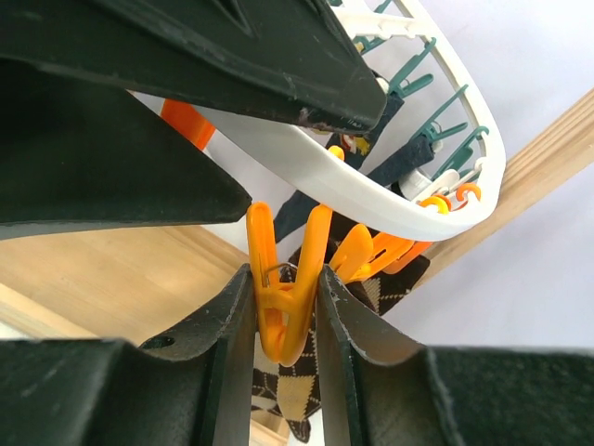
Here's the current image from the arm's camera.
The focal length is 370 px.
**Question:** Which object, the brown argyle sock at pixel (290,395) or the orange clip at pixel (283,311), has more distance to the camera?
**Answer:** The brown argyle sock.

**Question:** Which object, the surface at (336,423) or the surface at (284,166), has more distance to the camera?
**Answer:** The surface at (284,166).

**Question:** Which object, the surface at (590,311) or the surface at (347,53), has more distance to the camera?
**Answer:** The surface at (590,311).

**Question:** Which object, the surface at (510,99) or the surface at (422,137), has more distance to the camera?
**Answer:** The surface at (510,99).

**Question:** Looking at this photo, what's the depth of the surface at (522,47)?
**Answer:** 36.4 cm.

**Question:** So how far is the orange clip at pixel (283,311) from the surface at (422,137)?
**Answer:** 24.8 cm.

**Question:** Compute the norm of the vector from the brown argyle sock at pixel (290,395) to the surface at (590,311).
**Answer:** 30.3 cm.

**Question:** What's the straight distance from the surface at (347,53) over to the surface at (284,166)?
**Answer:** 3.9 cm.

